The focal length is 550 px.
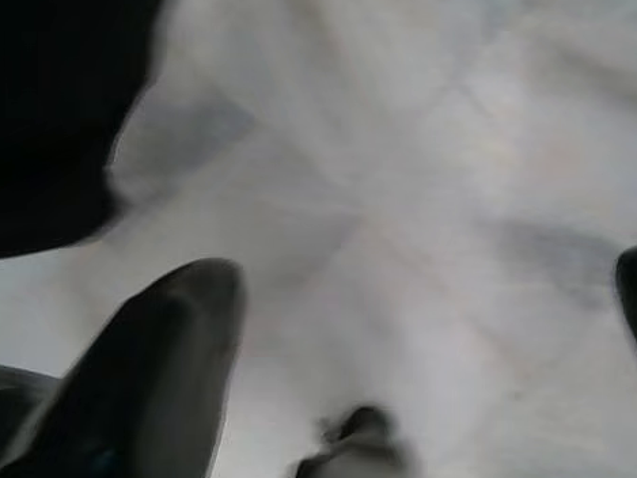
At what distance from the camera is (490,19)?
2.167 feet

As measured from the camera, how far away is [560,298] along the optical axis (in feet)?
2.107

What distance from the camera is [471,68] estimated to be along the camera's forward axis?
66.0 cm

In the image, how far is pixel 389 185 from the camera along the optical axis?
661 millimetres

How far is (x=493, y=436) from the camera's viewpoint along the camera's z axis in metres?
0.628

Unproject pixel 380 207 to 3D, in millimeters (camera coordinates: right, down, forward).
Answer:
(77, -38, 660)

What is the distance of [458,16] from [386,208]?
0.246 meters

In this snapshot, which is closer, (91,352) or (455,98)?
(91,352)

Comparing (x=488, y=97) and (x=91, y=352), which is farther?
(x=488, y=97)

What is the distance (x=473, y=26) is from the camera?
661 millimetres

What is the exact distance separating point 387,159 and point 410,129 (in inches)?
1.79

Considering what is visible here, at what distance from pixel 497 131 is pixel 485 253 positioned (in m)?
0.148

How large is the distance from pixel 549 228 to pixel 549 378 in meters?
0.179

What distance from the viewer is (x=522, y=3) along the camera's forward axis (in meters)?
0.660

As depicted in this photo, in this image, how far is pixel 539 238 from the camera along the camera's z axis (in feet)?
2.129

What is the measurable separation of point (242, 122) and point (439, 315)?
334 mm

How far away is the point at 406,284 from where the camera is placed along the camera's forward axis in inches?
25.75

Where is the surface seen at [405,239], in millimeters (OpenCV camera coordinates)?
(106, 1, 657)

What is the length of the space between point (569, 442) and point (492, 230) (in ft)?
0.874

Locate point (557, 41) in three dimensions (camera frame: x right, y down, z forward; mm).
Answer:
(290, -239, 659)
